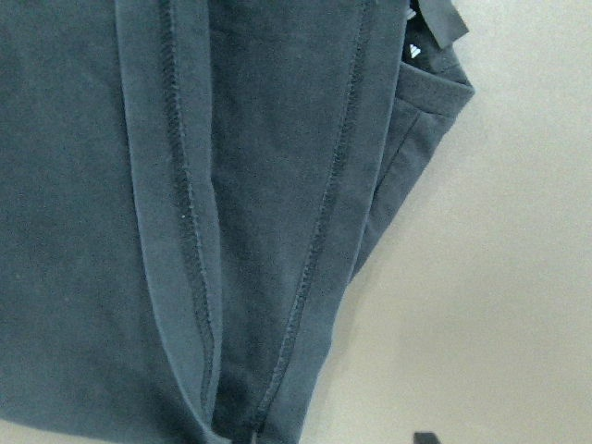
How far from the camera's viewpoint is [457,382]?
214 millimetres

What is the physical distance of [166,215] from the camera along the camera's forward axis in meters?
0.175

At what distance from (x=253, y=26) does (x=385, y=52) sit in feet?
0.194

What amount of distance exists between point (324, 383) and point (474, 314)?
0.083 m

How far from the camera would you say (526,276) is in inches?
8.55

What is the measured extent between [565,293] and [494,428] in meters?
0.078

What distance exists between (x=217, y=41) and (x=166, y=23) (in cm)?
2.4

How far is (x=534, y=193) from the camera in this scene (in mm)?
217

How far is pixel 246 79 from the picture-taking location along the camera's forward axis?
0.621ft

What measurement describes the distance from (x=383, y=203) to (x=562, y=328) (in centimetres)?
11.9

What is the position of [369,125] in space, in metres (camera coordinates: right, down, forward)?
(0.032, -0.042, 0.190)

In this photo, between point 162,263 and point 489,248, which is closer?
point 162,263

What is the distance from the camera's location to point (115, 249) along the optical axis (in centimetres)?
17.7

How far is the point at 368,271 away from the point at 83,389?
0.136m

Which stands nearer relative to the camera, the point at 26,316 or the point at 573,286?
the point at 26,316

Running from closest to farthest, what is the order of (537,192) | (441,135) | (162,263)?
(162,263)
(441,135)
(537,192)

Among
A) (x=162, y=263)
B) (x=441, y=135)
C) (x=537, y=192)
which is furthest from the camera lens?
(x=537, y=192)

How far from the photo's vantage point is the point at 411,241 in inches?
8.29

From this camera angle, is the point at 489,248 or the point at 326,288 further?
the point at 489,248

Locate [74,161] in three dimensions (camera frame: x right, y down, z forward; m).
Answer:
(-0.091, -0.024, 0.174)

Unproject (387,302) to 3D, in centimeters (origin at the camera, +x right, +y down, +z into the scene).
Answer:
(4.4, 4.0, 21.0)

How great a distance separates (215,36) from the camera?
7.38 inches

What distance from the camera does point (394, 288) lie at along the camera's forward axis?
0.210 meters
